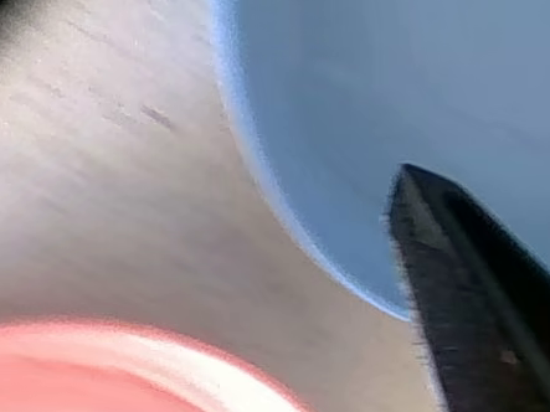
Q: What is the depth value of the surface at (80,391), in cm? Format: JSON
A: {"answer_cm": 21.0}
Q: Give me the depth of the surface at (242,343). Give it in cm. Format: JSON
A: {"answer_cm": 23.5}
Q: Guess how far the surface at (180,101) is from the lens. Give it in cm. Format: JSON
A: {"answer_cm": 20.5}
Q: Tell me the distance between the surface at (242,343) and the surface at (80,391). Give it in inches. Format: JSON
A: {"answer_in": 2.0}
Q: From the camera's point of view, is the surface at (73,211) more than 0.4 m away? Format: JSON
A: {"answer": false}
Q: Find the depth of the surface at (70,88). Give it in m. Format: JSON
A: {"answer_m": 0.190}
